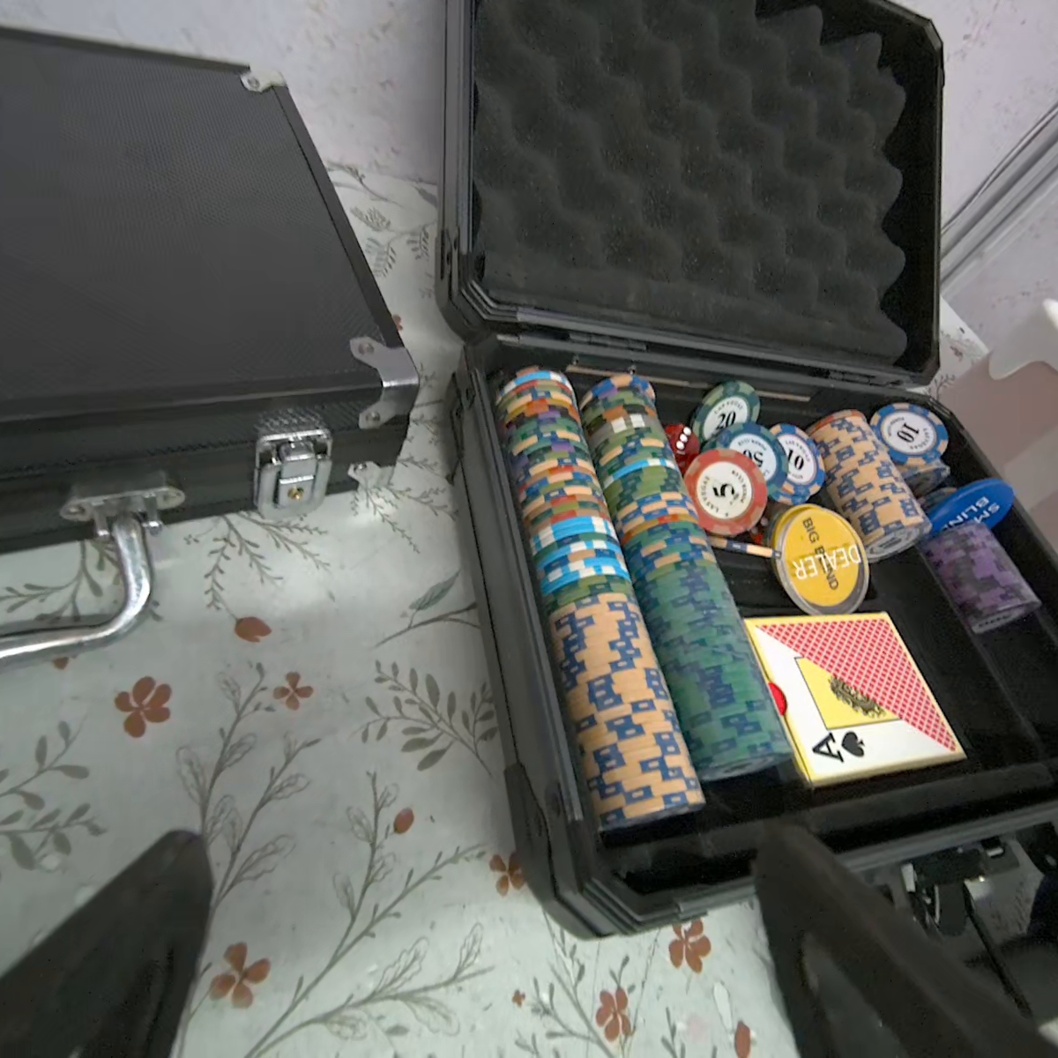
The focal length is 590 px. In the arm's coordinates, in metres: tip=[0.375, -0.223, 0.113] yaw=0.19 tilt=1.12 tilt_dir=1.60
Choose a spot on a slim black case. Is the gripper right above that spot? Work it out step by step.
Slim black case: pixel (31, 273)
Going straight down, the gripper lands at: (387, 915)
Offset right in the image ≈ -0.140 m
Offset up in the image ≈ 0.156 m
Image right, in the arm's axes = (cos(yaw), sin(yaw)) = (cos(0.19), sin(0.19)) = (0.982, 0.189)
Image up, in the arm's axes = (-sin(yaw), cos(yaw)) = (-0.189, 0.982)
Move = offset right × image right + offset up × image up = -0.140 × (0.982, 0.189) + 0.156 × (-0.189, 0.982) = (-0.167, 0.127) m
New position = tip + move = (0.375, -0.223) + (-0.167, 0.127) = (0.208, -0.096) m
Length of the move = √((-0.167)² + 0.127²) = 0.210 m
Lined up (within 0.02 m)? 0.210 ≥ 0.02, so no
